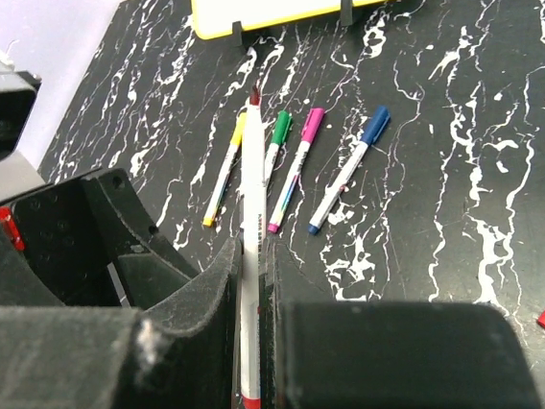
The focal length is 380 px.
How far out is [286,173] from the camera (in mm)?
399

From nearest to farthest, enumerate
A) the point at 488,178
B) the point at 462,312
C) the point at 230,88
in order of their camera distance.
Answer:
1. the point at 462,312
2. the point at 488,178
3. the point at 230,88

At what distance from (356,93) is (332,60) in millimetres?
62

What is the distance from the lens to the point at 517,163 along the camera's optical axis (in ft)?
0.965

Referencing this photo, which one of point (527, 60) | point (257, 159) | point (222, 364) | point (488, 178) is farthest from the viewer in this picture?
point (527, 60)

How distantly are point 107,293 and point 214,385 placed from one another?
0.166 metres

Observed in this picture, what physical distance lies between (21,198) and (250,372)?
12.3 centimetres

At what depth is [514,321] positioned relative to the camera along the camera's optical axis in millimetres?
258

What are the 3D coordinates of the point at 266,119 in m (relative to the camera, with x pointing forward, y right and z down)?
(0.442, -0.007, -0.099)

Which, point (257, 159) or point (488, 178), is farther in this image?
point (488, 178)

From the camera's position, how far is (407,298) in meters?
0.297

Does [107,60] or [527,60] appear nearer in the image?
[527,60]

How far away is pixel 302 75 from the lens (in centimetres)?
44.0

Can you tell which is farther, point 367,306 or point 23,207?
point 23,207

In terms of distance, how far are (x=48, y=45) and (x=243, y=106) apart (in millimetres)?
459

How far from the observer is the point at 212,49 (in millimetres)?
546

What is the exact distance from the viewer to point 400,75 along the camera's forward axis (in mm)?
376

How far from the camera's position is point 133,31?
0.686m

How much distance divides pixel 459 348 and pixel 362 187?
327 millimetres

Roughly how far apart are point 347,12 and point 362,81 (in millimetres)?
78

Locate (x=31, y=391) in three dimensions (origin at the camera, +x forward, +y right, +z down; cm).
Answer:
(3.0, -1.9, 1.5)

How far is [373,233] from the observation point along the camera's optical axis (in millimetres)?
329

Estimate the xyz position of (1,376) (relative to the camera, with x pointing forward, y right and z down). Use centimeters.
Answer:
(3.0, -2.2, 1.4)
